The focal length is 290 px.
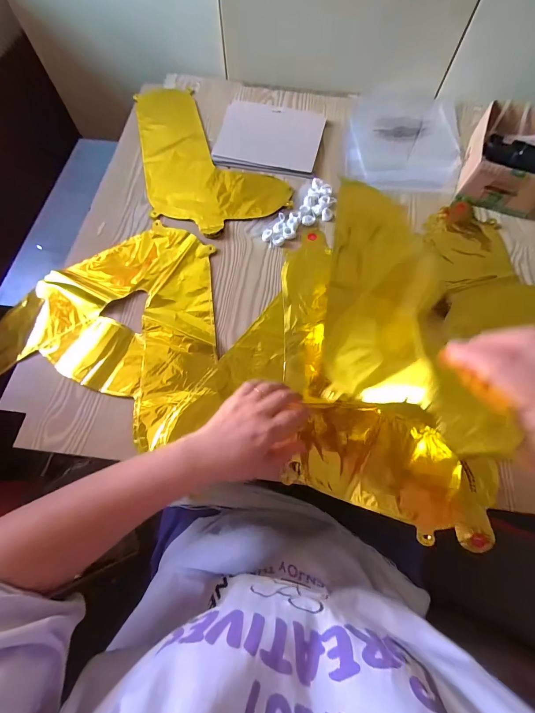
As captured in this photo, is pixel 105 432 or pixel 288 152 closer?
pixel 105 432

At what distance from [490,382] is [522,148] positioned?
0.570m

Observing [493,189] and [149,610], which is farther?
[493,189]

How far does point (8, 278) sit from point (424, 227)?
0.705 meters

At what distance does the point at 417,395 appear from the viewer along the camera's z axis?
0.219m

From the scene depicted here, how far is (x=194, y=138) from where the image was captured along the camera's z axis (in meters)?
0.599

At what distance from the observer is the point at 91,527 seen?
0.270 meters

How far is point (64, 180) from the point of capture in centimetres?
59.3

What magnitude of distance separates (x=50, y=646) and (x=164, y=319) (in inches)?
13.40

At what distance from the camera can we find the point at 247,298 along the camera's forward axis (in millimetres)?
453

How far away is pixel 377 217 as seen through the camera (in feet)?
1.264

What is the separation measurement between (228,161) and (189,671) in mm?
695

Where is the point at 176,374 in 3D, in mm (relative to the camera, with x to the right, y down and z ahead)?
(-124, 24, 399)

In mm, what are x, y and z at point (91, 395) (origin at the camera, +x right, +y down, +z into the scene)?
(-232, 52, 387)

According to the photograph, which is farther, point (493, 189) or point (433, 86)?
point (433, 86)

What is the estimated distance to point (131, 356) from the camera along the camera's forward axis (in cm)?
40.3

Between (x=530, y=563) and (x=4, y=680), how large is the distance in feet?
2.010

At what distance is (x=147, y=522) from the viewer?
28.59 inches

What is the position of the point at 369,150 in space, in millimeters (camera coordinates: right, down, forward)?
(203, -412, 587)

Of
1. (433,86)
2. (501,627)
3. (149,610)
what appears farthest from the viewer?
(433,86)

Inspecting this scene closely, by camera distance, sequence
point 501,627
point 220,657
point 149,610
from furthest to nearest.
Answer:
point 501,627 → point 149,610 → point 220,657

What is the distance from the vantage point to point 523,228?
508 mm

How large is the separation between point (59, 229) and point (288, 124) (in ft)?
1.631
